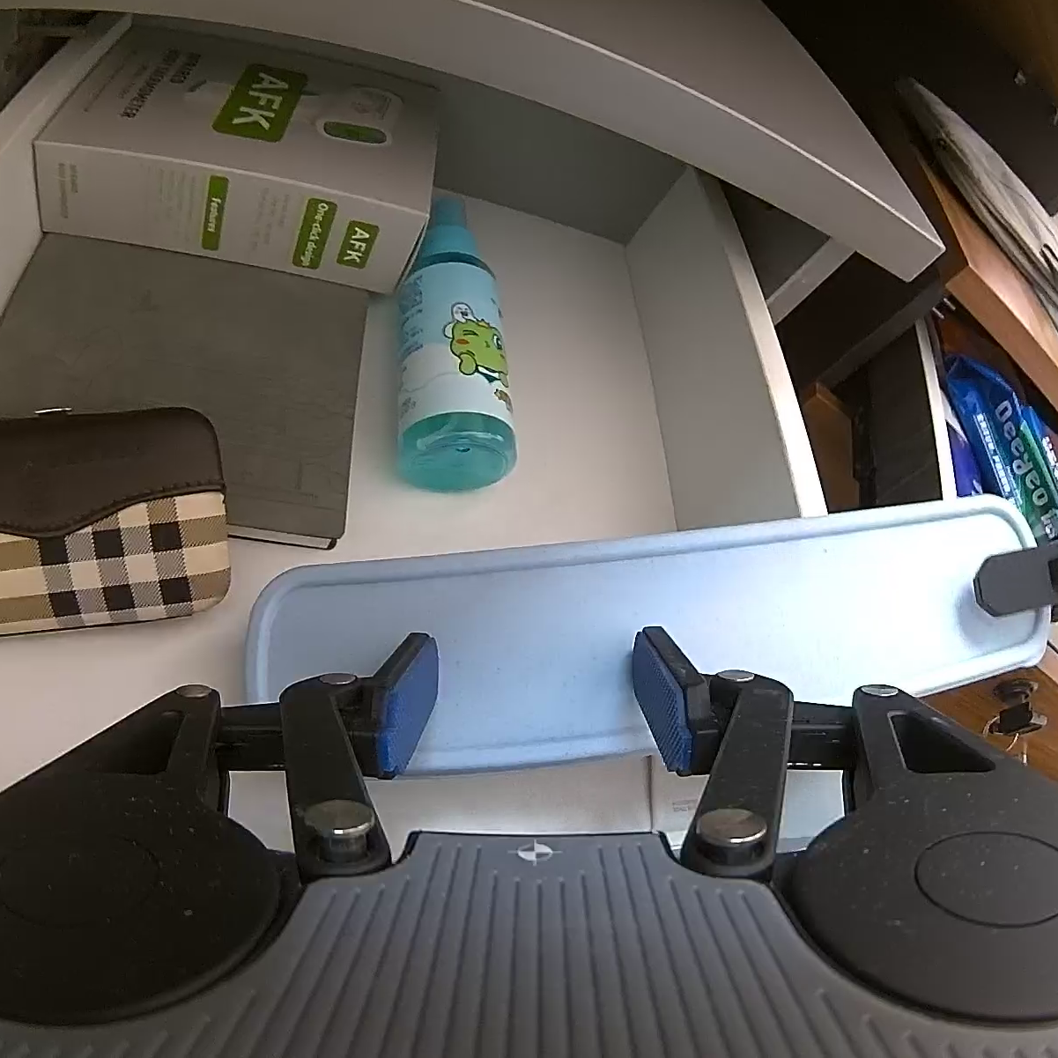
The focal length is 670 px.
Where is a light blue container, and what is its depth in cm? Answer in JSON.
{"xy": [453, 403], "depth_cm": 21.7}
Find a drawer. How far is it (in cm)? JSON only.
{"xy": [653, 388], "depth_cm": 32.1}
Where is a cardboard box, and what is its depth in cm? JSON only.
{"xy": [198, 145], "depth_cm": 19.1}
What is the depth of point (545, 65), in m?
0.164
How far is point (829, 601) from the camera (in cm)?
15.4
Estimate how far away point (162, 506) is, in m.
0.164
